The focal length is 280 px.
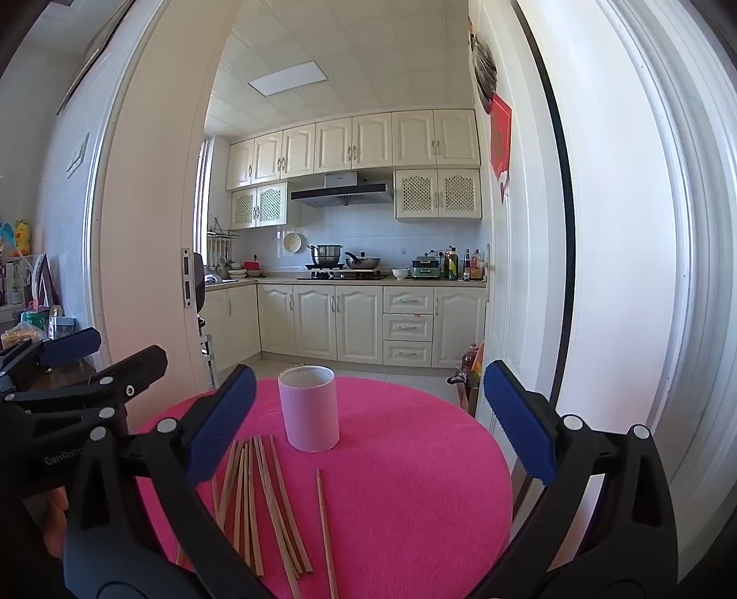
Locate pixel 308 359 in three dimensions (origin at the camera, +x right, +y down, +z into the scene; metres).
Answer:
(-0.560, 0.686, 2.509)

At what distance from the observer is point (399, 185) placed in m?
2.385

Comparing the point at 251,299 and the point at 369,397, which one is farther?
the point at 251,299

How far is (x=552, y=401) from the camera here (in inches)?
16.81

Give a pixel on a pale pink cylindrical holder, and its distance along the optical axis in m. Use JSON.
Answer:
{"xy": [310, 408], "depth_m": 0.338}

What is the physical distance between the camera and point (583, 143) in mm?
303

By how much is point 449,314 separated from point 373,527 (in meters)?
2.038

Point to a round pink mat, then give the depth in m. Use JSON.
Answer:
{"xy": [406, 460], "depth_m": 0.326}

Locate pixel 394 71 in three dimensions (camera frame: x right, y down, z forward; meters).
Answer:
(0.182, -1.544, 1.631)

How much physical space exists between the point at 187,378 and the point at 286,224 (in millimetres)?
2369

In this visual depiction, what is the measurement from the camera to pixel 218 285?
2034 millimetres

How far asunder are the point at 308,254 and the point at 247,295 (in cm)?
81.1

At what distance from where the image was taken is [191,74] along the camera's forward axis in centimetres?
47.2

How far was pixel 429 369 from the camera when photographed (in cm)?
224.2

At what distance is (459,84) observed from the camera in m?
1.724

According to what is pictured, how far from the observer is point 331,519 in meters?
0.222

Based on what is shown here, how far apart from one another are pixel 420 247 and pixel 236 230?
2013 mm

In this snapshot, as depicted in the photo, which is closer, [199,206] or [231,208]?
[199,206]
